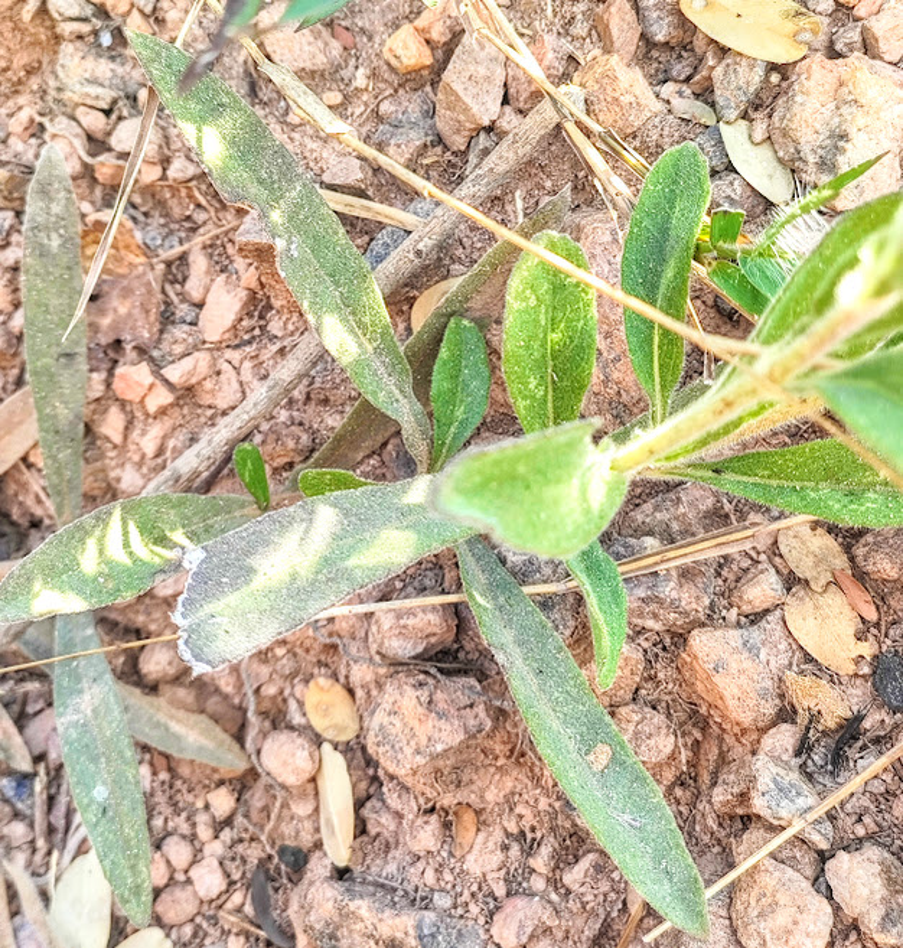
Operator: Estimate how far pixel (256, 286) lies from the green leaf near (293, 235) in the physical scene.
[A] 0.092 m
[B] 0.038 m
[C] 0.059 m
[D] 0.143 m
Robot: B
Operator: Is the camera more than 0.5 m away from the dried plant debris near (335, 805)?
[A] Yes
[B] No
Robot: B
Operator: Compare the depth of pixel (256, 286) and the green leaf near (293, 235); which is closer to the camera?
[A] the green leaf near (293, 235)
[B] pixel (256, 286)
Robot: A
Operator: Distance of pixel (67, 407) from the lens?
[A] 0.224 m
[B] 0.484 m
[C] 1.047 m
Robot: A
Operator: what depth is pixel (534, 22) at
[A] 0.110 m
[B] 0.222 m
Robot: B
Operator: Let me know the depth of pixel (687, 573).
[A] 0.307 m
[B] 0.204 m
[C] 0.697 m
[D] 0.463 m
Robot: B
